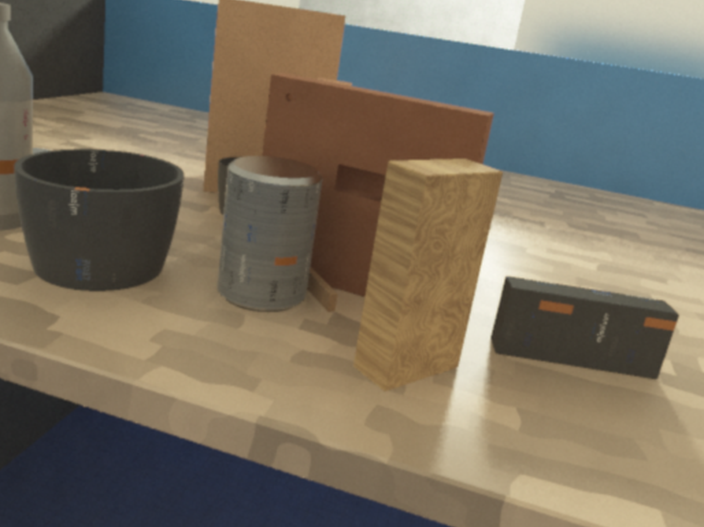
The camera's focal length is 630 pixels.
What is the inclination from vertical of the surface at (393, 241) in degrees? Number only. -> 0
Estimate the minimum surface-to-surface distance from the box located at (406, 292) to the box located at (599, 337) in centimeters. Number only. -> 4.4
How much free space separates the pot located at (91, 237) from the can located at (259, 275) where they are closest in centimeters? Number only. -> 3.9
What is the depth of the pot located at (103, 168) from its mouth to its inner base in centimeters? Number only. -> 8.0
